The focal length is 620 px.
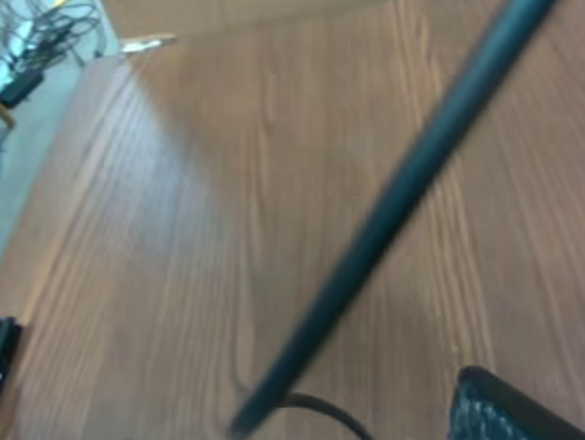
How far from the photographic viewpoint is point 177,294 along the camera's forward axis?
1.640 ft

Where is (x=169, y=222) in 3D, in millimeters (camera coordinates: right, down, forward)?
(-113, 2, 554)

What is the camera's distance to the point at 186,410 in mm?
434

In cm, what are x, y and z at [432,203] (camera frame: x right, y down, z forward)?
(11.0, -1.4, 50.7)

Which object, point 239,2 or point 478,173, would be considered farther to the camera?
point 239,2

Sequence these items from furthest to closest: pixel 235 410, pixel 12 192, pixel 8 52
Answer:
pixel 8 52
pixel 12 192
pixel 235 410

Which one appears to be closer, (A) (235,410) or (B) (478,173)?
(A) (235,410)

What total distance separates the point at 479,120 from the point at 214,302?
0.272m

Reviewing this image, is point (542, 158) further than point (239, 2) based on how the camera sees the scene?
No

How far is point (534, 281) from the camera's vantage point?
1.459 feet

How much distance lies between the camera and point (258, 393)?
425 millimetres

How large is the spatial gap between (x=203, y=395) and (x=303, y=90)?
13.11 inches

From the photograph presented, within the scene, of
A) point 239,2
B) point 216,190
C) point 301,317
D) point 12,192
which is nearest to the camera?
point 301,317

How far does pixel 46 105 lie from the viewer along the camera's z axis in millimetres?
2346

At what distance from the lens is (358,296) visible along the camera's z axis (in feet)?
1.515

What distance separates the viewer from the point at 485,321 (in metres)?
0.433

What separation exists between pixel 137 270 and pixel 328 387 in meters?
0.200

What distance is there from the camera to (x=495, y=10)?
0.651 m

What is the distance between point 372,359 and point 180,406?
0.137m

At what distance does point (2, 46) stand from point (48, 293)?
98.46 inches

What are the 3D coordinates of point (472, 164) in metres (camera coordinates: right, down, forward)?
(0.146, -0.047, 0.525)

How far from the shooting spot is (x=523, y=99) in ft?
1.836

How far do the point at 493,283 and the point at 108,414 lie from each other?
288 millimetres
